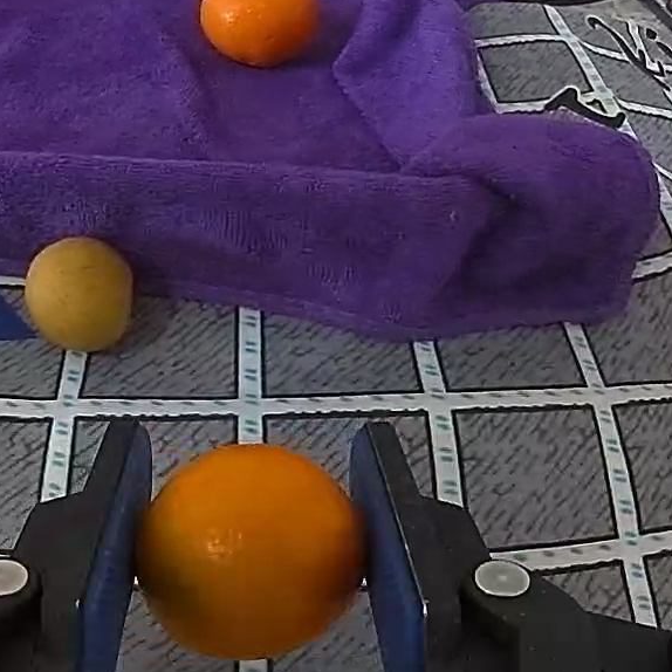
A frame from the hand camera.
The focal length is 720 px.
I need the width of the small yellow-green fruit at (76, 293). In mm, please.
26 mm
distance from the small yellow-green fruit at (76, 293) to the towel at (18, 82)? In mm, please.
111 mm
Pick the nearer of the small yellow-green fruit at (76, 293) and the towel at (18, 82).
the small yellow-green fruit
